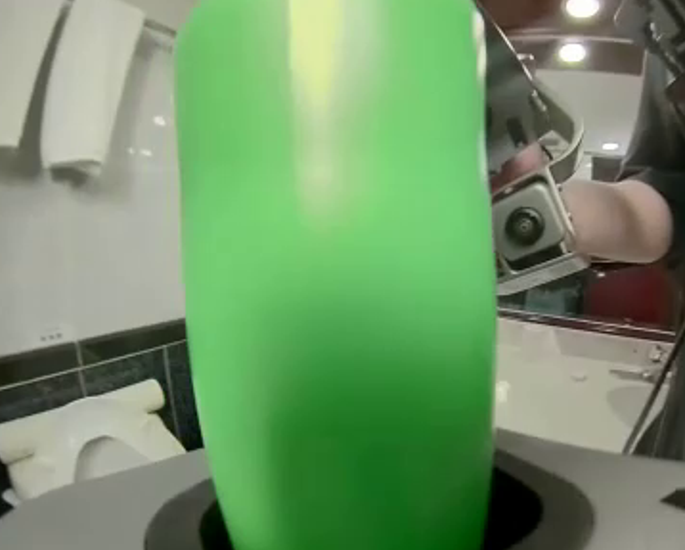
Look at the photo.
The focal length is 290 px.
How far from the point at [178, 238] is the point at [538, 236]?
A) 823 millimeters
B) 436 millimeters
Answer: A
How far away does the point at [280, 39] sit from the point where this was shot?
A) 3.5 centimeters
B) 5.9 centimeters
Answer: A
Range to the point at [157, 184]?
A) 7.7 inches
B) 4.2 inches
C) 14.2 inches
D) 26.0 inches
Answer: D
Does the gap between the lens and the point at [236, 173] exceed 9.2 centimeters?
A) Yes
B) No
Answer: B
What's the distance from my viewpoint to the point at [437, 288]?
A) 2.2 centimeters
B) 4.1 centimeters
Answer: B
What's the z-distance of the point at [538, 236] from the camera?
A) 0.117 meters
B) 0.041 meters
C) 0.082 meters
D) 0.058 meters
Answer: A
